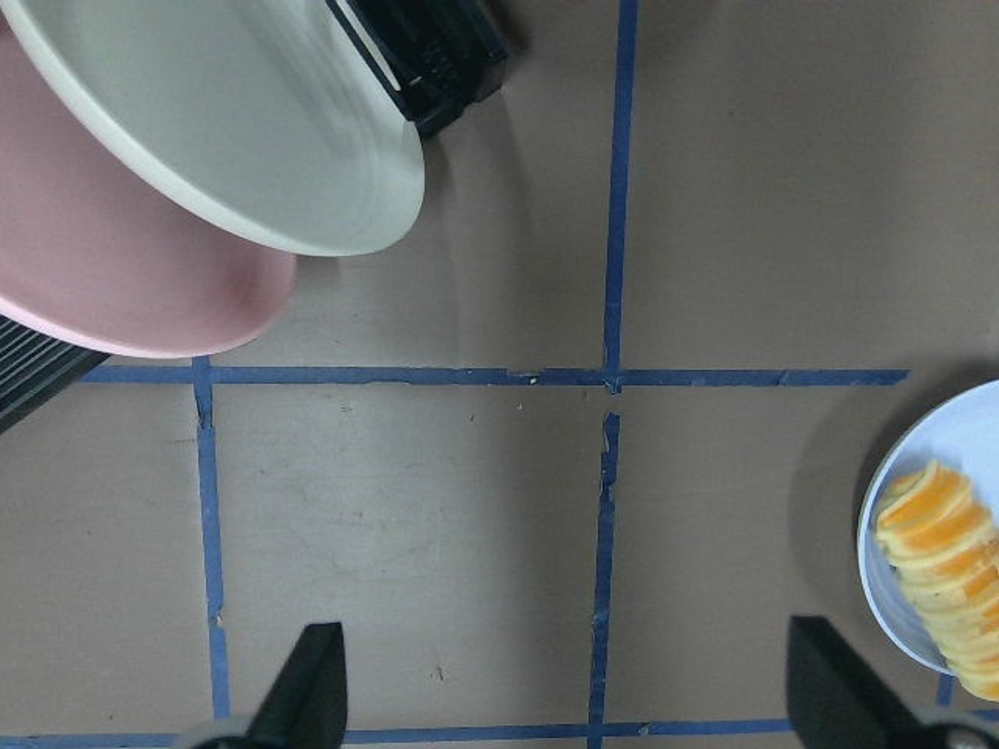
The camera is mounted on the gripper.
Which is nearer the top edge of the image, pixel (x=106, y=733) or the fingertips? the fingertips
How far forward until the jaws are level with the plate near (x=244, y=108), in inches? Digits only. 6.5
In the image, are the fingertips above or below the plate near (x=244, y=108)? below
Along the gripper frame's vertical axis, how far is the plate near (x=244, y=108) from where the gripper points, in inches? up by 6.1
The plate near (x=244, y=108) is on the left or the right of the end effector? left
